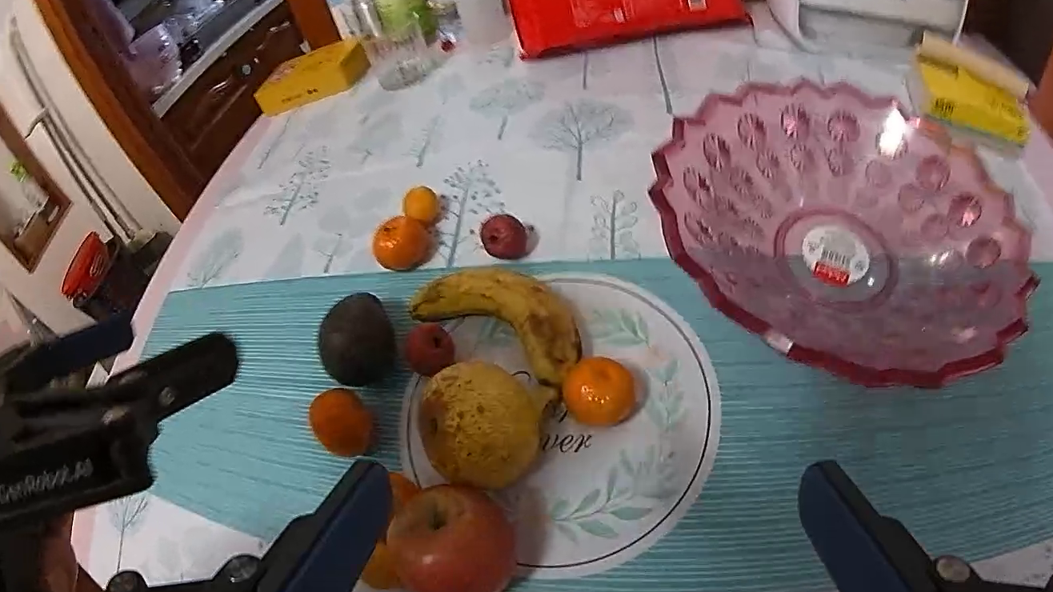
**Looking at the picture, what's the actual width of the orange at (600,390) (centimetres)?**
That'd be about 4.6 cm.

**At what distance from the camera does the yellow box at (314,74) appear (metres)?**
About 0.562 m from the camera.

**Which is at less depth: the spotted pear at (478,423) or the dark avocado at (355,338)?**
The spotted pear is nearer.

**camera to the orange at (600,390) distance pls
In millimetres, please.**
I'd estimate 268 mm.

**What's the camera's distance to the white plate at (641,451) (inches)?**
I'd say 10.9 in.

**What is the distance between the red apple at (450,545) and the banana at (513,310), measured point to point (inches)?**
Looks like 6.0 in.

